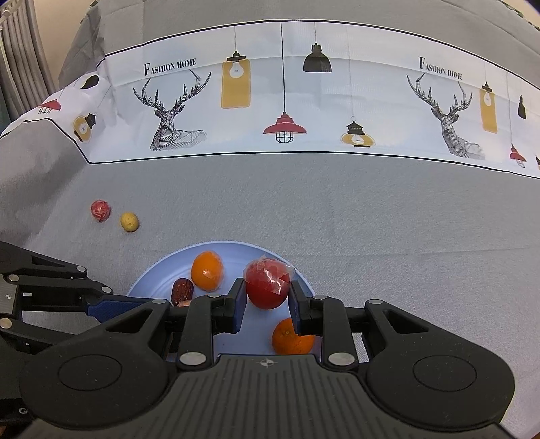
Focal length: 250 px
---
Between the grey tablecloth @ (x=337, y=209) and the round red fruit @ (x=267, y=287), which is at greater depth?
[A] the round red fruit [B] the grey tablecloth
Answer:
B
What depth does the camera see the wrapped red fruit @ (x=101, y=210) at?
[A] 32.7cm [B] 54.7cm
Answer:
A
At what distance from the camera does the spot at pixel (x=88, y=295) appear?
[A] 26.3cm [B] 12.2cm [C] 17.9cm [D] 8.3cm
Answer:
B
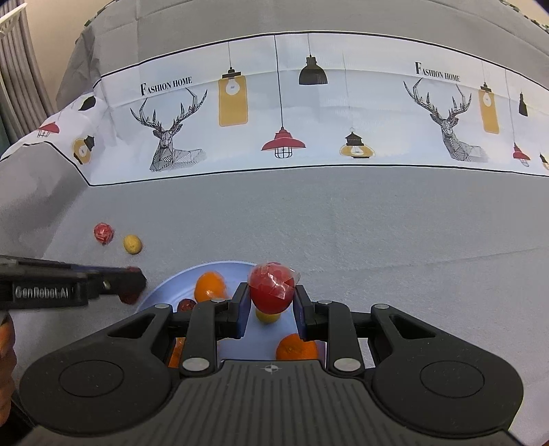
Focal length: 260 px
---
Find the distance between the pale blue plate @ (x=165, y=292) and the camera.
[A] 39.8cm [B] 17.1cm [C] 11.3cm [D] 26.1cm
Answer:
D
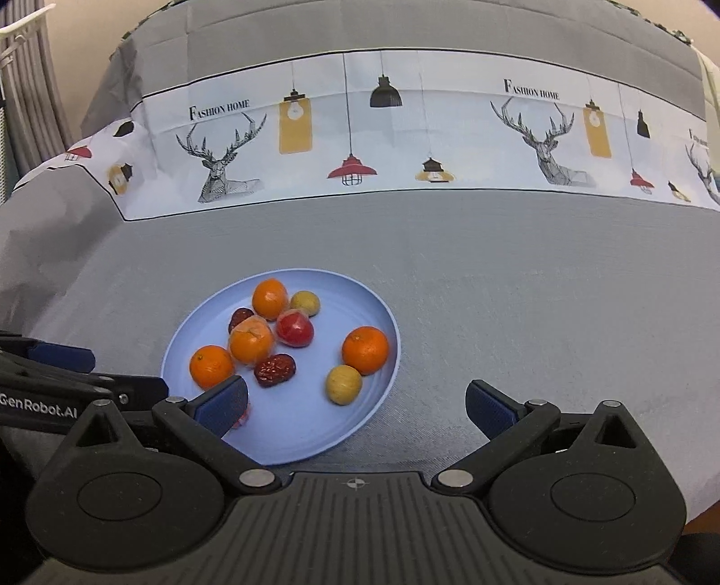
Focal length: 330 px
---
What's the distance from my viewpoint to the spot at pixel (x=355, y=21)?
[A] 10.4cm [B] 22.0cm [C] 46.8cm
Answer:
C
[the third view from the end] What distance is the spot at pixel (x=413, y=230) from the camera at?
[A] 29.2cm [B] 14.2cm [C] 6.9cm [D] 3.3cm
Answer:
A
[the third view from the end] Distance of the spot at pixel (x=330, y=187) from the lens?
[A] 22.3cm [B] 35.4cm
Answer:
B
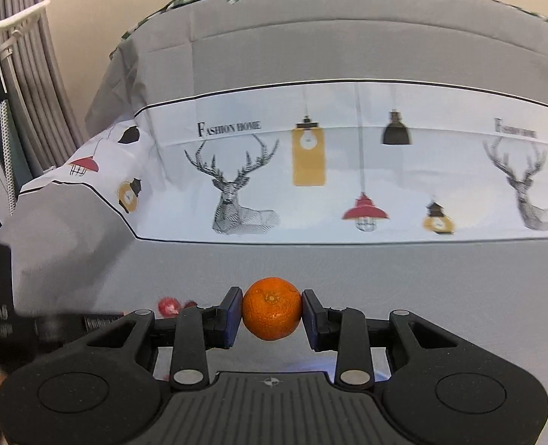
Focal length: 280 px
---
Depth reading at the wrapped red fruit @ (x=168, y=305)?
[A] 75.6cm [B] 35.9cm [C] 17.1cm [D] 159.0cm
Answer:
B
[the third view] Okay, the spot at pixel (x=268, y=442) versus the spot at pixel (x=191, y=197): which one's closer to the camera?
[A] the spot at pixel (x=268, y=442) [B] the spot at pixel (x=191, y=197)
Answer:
A
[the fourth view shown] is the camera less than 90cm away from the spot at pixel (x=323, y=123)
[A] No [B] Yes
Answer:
B
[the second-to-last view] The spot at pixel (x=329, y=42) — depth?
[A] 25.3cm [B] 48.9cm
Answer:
B
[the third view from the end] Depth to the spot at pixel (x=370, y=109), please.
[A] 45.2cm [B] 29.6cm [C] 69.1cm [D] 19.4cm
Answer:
A
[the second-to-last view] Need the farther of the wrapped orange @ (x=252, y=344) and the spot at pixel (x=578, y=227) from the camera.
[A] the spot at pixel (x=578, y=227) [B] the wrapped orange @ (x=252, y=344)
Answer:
A
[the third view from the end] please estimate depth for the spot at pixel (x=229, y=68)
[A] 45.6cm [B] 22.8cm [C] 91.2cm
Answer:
A
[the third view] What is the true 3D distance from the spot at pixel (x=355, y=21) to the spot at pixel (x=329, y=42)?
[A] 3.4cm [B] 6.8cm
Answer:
B
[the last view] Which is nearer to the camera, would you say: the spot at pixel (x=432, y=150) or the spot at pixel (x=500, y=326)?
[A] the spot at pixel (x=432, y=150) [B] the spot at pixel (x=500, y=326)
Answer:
B
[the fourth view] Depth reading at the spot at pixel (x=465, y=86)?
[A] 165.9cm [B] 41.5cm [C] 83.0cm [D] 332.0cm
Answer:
B
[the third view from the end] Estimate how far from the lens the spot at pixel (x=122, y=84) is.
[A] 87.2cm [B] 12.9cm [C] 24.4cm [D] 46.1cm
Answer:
D
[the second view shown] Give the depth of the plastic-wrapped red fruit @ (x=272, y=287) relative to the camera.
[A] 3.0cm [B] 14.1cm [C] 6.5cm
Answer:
B
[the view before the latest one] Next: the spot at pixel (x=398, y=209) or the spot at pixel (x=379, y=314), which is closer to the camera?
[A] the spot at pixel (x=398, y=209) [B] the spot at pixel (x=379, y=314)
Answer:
B
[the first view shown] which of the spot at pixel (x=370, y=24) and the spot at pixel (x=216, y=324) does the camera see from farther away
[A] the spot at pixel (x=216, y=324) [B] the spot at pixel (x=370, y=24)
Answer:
B
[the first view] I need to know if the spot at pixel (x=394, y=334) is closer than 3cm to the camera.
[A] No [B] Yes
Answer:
A
